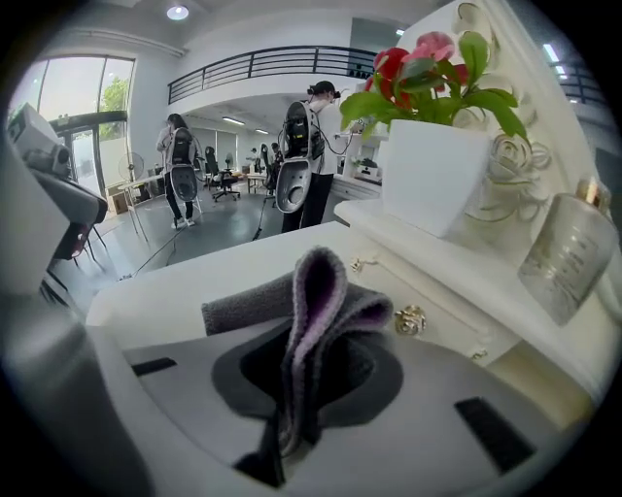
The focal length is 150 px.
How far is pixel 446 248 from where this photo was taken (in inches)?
2.84

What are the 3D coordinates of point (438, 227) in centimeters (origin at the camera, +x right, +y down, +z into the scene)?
(8.1, -1.1, 7.5)

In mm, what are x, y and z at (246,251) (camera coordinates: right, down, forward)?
(-92, 10, 203)

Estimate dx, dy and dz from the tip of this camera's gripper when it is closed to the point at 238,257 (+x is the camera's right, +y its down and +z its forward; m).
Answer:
(-0.091, -0.035, 0.083)

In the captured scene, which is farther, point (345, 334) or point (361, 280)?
point (361, 280)

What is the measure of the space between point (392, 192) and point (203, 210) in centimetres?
308.5

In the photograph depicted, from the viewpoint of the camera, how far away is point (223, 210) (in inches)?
94.38

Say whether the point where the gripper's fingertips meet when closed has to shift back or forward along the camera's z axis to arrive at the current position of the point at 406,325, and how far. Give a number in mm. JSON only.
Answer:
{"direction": "back", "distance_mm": 24}

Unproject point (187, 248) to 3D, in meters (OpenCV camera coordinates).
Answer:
(-1.414, 0.036, 1.402)

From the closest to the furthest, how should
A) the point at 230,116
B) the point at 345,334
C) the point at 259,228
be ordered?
the point at 345,334
the point at 259,228
the point at 230,116

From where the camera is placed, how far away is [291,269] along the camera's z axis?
0.182m

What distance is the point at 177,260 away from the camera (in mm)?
1215

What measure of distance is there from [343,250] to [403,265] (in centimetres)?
14.0

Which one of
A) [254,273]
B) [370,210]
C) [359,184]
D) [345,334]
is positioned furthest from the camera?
[359,184]

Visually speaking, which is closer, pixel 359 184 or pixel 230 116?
pixel 359 184

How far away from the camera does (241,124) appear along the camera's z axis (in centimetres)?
344.1

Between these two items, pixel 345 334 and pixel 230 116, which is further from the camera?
pixel 230 116

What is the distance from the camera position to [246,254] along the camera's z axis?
197 mm

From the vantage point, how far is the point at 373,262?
0.112m

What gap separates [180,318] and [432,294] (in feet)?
0.675

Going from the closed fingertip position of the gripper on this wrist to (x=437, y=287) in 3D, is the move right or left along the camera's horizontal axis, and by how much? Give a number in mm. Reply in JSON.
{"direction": "right", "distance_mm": 88}

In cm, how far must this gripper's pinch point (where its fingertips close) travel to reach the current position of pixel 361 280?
6.1

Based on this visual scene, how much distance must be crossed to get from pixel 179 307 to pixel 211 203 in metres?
3.332

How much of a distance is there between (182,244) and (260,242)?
190.7 centimetres

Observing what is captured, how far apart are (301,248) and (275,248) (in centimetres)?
4.0

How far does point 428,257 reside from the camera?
0.230ft

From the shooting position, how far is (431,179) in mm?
68
